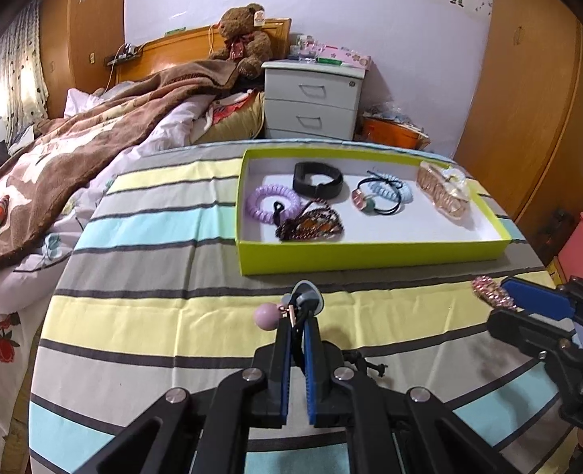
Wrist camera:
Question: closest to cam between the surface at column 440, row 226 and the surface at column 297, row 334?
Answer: The surface at column 297, row 334

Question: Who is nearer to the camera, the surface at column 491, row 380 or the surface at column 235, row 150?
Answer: The surface at column 491, row 380

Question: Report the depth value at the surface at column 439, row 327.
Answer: Roughly 15.4 cm

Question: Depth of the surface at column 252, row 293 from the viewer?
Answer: Roughly 17.0 cm

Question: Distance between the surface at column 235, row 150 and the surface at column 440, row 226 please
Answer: Roughly 28.1 cm

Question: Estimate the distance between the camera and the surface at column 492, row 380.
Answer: Roughly 11.8 cm

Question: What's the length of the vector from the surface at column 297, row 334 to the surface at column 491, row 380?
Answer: Roughly 16.3 cm

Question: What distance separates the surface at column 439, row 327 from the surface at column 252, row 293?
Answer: Roughly 14.4 cm

